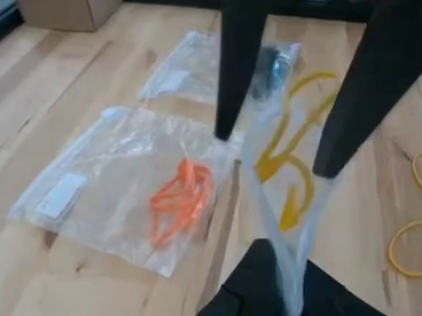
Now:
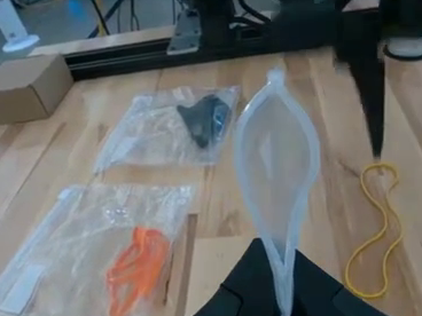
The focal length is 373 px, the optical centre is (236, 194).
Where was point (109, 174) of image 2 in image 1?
[156, 102]
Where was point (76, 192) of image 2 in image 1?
[120, 113]
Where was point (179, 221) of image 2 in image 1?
[228, 164]
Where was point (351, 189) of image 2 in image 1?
[402, 170]
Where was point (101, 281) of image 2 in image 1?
[143, 204]
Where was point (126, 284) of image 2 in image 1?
[169, 212]
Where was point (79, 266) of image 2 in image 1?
[121, 185]
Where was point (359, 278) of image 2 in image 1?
[402, 255]
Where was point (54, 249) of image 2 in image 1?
[95, 163]
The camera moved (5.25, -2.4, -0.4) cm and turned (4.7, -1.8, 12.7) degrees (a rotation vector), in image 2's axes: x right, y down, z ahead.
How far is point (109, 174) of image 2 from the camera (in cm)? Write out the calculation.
Same point in image 1: (156, 102)
Lens distortion: small
Corrected for the turn = (156, 102) rotated by (-4.7, 1.8, -12.7) degrees = (155, 152)
Parallax in x = 155 - 109 = 46 px
Pixels from centre = 155 - 236 = -81 px
Depth = (focal length · move right - pixels from centre · move ahead) / parallax = (373 · 5.25 - (-81) · (-0.4)) / 46 = (1958.25 - 32.4) / 46 = 1925.85 / 46 = 41.9 cm
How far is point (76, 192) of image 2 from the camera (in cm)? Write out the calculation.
Same point in image 1: (120, 113)
Lens distortion: small
Corrected for the turn = (120, 113) rotated by (-4.7, 1.8, -12.7) degrees = (123, 170)
Parallax in x = 123 - 76 = 47 px
Pixels from centre = 123 - 236 = -113 px
Depth = (focal length · move right - pixels from centre · move ahead) / parallax = (373 · 5.25 - (-113) · (-0.4)) / 47 = (1958.25 - 45.2) / 47 = 1913.05 / 47 = 40.7 cm
